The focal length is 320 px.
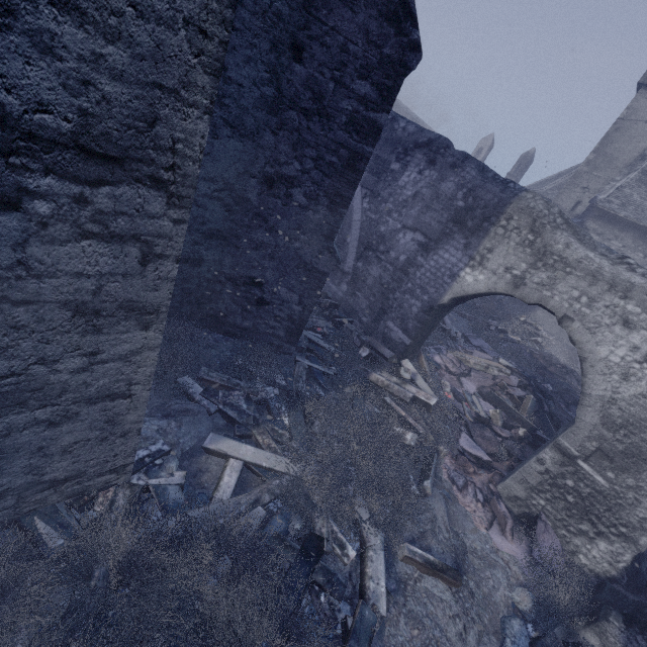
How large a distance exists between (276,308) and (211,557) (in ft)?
12.3

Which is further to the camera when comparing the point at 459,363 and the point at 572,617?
the point at 459,363

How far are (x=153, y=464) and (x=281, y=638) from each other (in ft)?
6.60

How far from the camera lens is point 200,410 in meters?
4.36

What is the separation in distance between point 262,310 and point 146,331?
3.54 metres

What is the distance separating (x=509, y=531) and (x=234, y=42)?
739 centimetres

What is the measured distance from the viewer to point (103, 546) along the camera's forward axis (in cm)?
266

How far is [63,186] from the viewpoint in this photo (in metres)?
1.47

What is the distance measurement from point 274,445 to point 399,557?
205cm

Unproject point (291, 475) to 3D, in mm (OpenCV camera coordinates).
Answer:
(-378, 1804, 3836)

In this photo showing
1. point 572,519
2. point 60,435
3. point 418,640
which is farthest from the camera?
point 572,519

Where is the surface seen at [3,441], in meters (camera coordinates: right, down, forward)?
(-2.08, 0.77, 2.11)

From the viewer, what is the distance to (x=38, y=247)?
1.56m

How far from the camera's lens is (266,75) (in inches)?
155

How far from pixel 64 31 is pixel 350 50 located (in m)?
3.78

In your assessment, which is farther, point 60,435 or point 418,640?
point 418,640

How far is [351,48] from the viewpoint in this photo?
3.93 meters

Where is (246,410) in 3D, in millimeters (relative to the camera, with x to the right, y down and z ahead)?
(-1093, 1235, 4570)

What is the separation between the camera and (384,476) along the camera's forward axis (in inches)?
177

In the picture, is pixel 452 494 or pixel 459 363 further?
pixel 459 363

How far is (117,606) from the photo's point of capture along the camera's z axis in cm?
245

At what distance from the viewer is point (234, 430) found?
14.4 ft

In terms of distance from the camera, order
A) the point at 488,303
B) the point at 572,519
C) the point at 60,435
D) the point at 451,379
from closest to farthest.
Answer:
1. the point at 60,435
2. the point at 572,519
3. the point at 451,379
4. the point at 488,303
